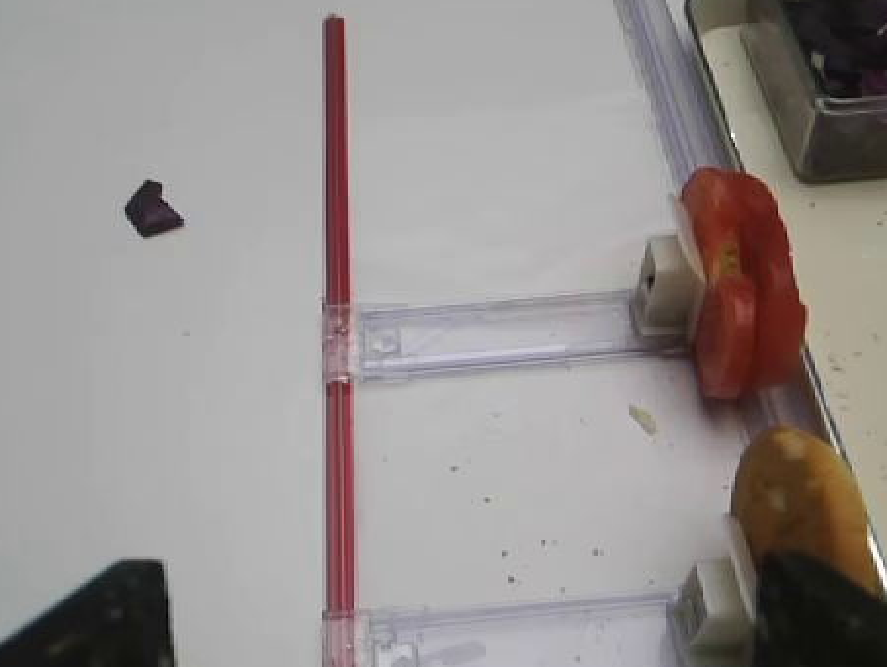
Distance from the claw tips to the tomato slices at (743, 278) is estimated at 10.3 inches.
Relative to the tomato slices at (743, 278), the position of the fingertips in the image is lower.
